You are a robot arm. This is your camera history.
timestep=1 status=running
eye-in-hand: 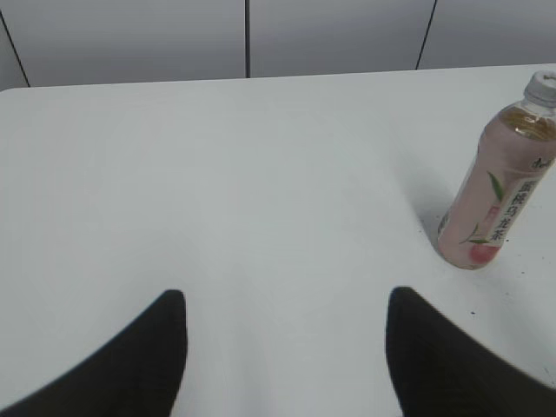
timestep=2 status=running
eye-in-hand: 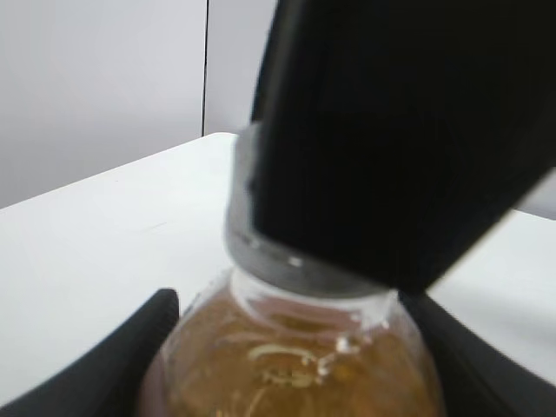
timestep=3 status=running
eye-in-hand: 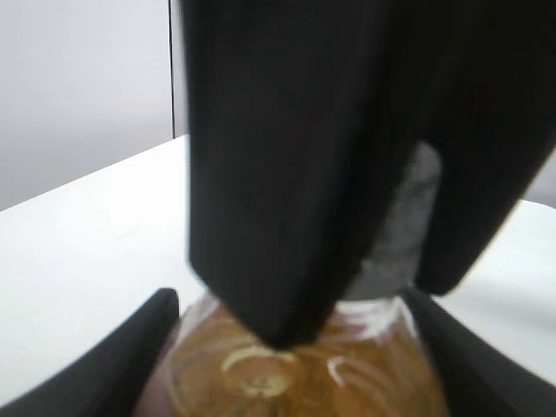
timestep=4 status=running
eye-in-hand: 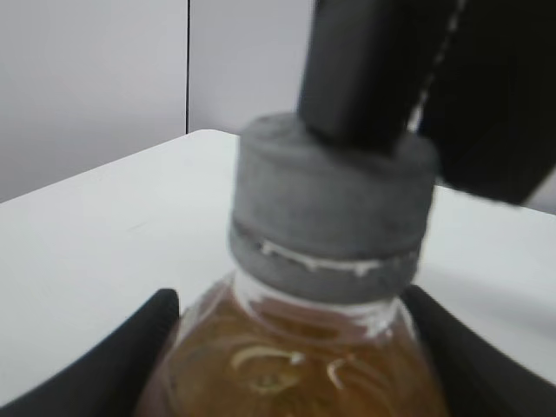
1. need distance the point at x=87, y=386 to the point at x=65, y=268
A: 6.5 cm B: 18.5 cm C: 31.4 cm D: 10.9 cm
C: 31.4 cm
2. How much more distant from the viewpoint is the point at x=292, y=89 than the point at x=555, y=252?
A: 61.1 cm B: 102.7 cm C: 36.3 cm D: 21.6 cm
D: 21.6 cm
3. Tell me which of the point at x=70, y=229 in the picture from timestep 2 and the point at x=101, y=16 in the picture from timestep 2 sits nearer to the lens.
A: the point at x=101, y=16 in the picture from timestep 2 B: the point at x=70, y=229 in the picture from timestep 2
B: the point at x=70, y=229 in the picture from timestep 2
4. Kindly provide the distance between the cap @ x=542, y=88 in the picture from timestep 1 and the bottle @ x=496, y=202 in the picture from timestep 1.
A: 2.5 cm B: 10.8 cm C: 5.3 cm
B: 10.8 cm
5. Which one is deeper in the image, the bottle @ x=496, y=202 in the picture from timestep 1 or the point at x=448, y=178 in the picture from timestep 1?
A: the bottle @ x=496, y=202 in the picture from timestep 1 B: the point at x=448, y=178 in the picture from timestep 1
B: the point at x=448, y=178 in the picture from timestep 1
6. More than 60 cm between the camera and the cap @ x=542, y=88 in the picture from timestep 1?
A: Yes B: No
B: No
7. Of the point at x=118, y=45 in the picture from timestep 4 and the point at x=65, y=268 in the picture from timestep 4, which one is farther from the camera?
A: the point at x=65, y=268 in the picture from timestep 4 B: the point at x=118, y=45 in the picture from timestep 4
B: the point at x=118, y=45 in the picture from timestep 4
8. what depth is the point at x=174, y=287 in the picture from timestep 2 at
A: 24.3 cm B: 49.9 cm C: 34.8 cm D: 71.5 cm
C: 34.8 cm
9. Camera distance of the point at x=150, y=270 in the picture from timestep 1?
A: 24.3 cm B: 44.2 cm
B: 44.2 cm
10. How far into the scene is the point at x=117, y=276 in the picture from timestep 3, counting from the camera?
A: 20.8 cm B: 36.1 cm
B: 36.1 cm
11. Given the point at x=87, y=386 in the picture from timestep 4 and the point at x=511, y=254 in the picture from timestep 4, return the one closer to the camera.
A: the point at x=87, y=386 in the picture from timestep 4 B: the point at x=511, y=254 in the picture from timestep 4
A: the point at x=87, y=386 in the picture from timestep 4
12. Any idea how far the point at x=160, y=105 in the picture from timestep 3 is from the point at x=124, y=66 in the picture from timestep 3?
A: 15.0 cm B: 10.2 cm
B: 10.2 cm
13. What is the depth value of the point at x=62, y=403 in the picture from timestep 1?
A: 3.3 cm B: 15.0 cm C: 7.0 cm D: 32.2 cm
C: 7.0 cm
